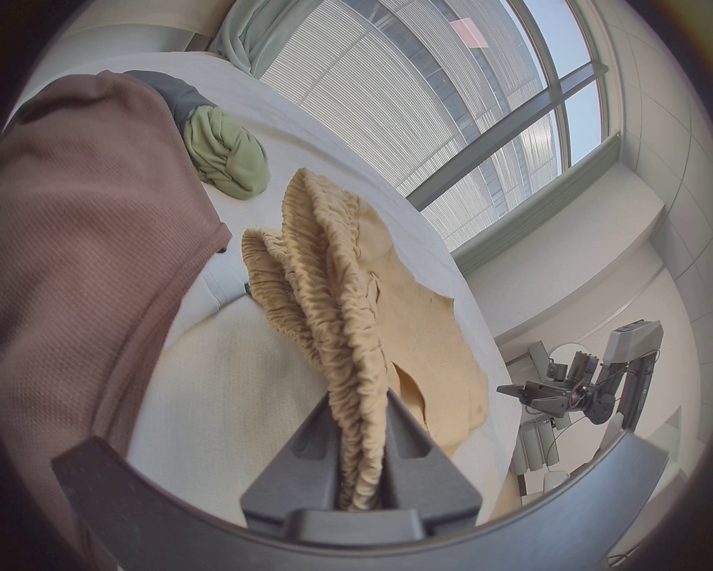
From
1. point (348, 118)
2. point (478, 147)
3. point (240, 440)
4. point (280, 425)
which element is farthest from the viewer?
point (478, 147)

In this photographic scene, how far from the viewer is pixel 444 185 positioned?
124.3 centimetres

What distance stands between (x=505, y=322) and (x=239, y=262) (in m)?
2.198

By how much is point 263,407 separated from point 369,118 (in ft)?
4.420

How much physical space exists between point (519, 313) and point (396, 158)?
1.799m

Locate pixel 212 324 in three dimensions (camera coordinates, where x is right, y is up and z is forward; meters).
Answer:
(-0.089, -0.024, 0.102)

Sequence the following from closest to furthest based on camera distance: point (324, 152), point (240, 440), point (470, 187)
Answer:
1. point (240, 440)
2. point (324, 152)
3. point (470, 187)

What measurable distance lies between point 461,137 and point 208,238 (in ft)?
5.332

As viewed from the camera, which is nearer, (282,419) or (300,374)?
(282,419)

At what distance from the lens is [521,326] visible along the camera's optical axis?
157.3cm

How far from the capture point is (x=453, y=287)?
68.6cm

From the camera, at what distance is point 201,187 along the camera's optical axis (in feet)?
0.385

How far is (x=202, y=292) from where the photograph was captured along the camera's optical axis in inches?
3.75

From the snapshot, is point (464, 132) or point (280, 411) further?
point (464, 132)

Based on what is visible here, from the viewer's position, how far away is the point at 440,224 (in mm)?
1600

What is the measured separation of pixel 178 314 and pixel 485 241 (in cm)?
207.1

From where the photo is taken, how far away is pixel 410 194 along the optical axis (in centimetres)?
140.3

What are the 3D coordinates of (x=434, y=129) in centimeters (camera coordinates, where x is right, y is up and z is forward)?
(51.7, 103.1, 99.8)

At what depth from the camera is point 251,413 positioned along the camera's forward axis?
0.298ft

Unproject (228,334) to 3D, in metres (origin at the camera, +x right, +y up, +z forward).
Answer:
(-0.081, -0.031, 0.107)

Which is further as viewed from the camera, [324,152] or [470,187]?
[470,187]

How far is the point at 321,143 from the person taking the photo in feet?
1.700

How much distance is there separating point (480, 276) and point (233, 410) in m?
2.306
